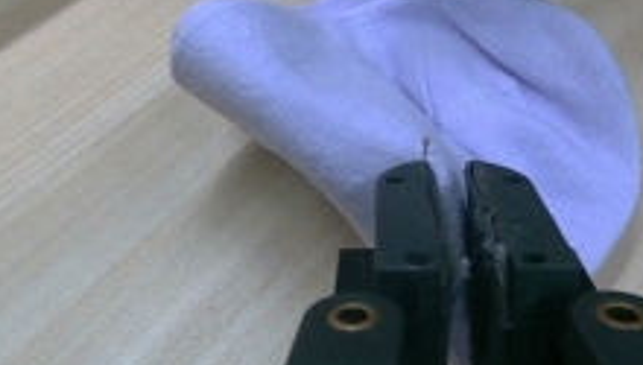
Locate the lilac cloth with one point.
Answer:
(422, 94)

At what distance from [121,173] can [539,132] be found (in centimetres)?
9.7

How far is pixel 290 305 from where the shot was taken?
13.9 centimetres

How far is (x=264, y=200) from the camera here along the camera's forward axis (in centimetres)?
15.2

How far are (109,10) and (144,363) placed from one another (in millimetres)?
100

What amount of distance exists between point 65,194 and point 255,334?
56 millimetres

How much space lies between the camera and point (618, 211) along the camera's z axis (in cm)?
12.5

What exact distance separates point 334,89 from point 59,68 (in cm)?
9.6

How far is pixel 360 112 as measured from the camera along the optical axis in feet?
0.343

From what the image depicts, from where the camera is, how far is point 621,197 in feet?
0.413

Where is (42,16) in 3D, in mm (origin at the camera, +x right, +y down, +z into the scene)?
(-75, -45, 181)

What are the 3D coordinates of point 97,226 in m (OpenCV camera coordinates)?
(-0.049, 0.010, 0.149)

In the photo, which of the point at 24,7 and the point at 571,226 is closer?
the point at 571,226

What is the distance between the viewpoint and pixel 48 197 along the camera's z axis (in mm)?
153

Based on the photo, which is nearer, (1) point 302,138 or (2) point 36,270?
(1) point 302,138

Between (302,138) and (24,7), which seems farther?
(24,7)

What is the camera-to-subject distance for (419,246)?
0.072 meters

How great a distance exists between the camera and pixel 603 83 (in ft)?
0.432
